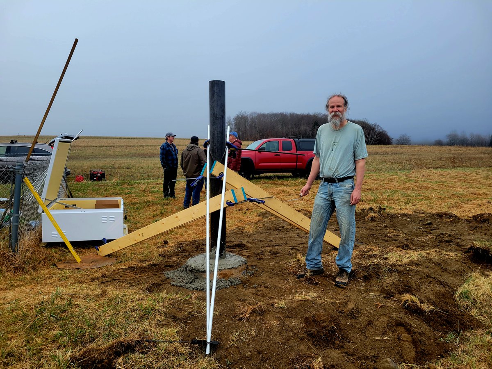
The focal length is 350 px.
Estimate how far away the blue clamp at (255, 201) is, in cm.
407.0
